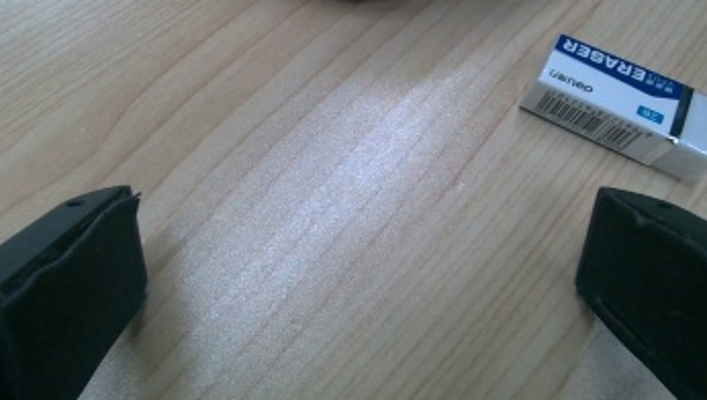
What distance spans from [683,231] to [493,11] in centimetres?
8.8

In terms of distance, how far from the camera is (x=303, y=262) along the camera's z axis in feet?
0.317

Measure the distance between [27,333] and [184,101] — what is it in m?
0.072

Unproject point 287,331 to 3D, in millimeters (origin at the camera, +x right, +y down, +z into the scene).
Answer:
(-14, 27, 90)

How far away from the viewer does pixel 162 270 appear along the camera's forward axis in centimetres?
9.4

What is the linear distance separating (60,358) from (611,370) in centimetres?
10.0

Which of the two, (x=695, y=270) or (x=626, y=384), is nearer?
(x=695, y=270)

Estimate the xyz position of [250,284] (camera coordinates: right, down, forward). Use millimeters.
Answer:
(-22, 18, 94)

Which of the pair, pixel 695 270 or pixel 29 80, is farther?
pixel 29 80

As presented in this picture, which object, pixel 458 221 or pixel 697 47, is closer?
pixel 458 221

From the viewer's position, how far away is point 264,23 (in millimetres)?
124

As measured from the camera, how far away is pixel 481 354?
91 millimetres

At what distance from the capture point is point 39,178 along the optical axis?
10.1 cm

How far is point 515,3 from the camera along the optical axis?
13.2cm

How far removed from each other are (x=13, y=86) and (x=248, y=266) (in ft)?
0.263

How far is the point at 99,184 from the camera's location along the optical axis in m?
0.101

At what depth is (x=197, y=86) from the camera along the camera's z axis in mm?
114
